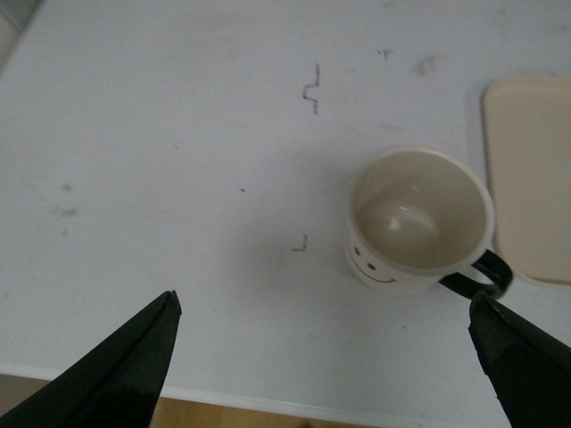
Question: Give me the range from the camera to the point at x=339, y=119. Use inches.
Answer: 14 inches

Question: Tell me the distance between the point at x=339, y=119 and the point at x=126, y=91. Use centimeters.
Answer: 25 centimeters

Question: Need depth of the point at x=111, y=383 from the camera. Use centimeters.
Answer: 7 centimeters

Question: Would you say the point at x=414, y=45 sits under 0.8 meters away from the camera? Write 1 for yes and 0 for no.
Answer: 1

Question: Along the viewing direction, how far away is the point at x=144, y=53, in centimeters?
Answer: 43 centimeters

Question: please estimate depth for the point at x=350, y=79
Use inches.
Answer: 15 inches

